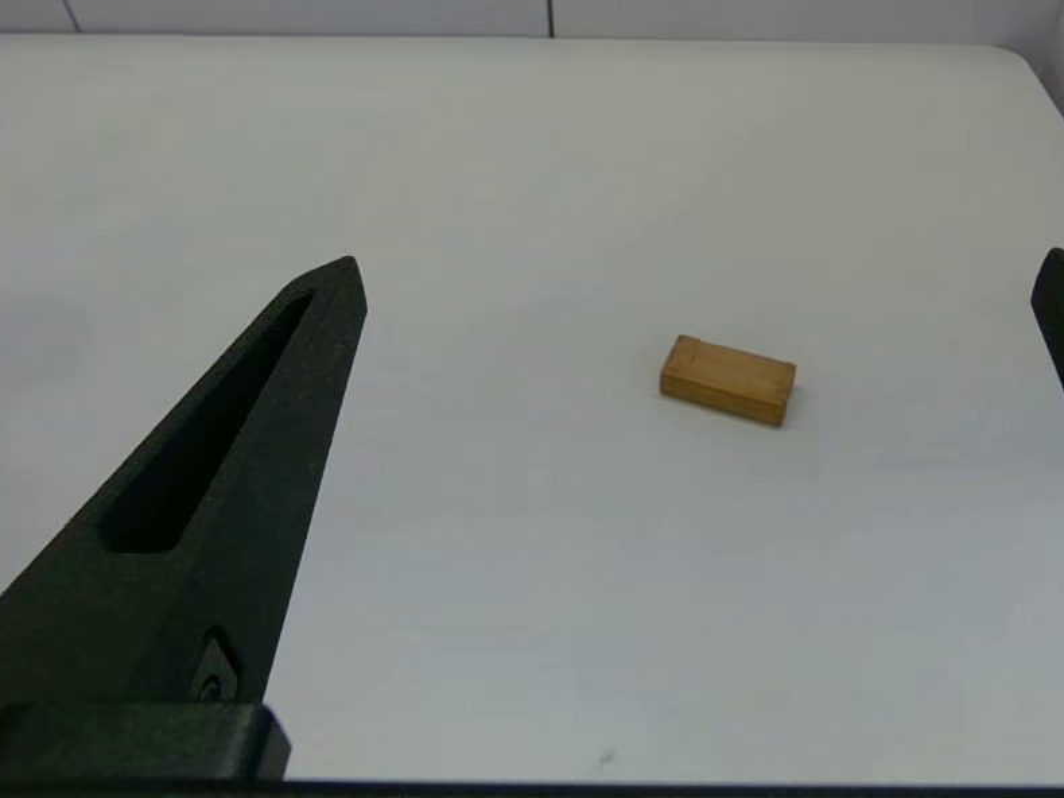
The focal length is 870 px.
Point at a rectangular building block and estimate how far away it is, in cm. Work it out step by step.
Pixel: (725, 378)
Edges: (666, 363), (788, 396)
Size in the image = sqrt((788 - 666)^2 + (396 - 363)^2) = 126 px
Physical size: about 5.4 cm
Distance = focal length * physical size / size in the image = 870 * 5.4 / 126 = 37.3 cm
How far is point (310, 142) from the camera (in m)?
0.561
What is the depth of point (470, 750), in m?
0.274
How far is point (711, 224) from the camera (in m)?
0.487
